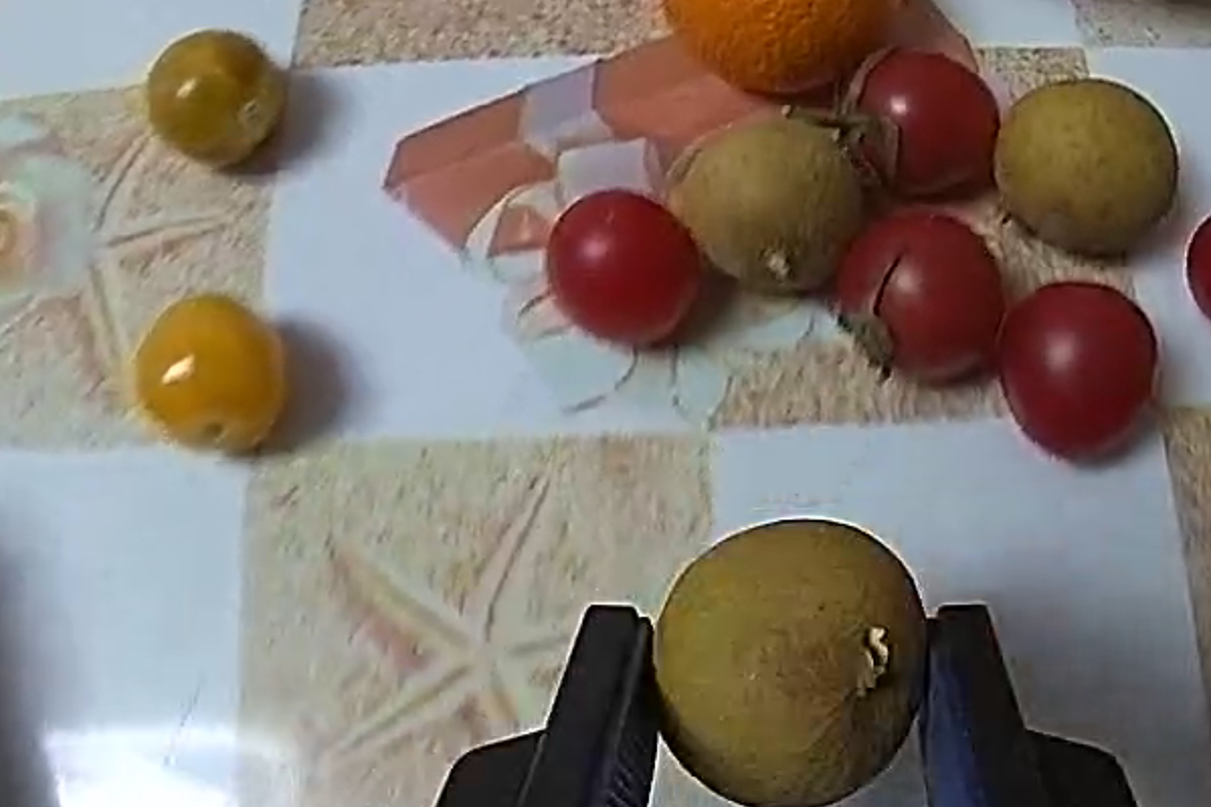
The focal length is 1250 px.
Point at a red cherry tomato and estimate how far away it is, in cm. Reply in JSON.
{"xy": [1074, 340], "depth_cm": 16.3}
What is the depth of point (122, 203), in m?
0.180
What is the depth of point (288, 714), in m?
0.152
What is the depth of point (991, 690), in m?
0.103
